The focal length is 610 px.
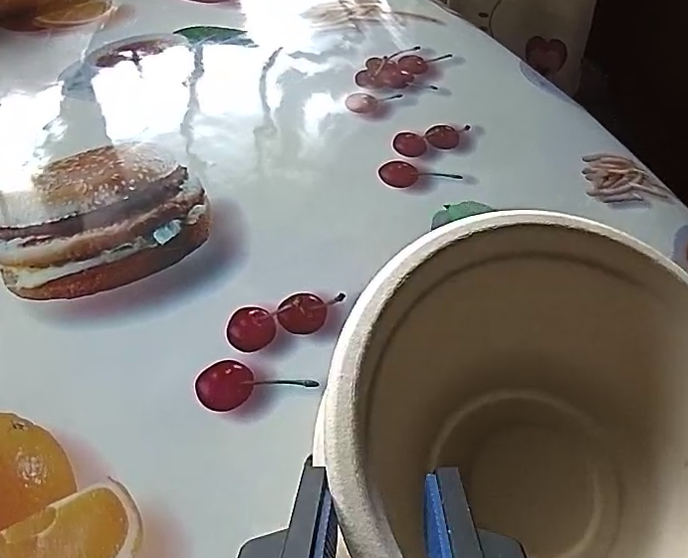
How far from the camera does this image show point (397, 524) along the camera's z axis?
0.142 metres

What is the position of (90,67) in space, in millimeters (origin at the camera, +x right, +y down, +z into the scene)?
(-141, -120, 306)

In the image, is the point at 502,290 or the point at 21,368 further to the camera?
the point at 21,368

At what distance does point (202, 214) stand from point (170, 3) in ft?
0.673

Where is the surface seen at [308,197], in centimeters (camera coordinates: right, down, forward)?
(-1.6, -3.6, 26.8)

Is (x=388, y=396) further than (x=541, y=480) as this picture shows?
No

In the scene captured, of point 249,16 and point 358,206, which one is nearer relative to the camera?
point 358,206

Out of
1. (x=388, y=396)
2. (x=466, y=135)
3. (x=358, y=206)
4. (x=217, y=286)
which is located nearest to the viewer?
(x=388, y=396)

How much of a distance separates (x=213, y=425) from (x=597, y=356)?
12.3 centimetres

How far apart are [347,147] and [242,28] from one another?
0.128 meters

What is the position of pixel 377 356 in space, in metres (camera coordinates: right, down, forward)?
(0.007, 0.017, 0.134)

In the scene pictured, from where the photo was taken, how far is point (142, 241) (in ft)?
0.770

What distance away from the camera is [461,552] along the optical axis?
8.8cm

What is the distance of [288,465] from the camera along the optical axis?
0.189 meters

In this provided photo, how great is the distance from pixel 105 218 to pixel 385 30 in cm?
22.3

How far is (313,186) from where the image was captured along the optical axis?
0.274 metres

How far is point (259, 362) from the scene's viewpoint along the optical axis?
0.211 m

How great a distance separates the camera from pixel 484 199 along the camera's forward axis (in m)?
0.288

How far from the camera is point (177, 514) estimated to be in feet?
0.561

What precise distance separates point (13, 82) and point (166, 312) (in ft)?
0.602

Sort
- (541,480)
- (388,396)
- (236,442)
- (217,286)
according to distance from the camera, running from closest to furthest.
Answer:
(388,396)
(541,480)
(236,442)
(217,286)

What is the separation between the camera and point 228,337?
0.705ft
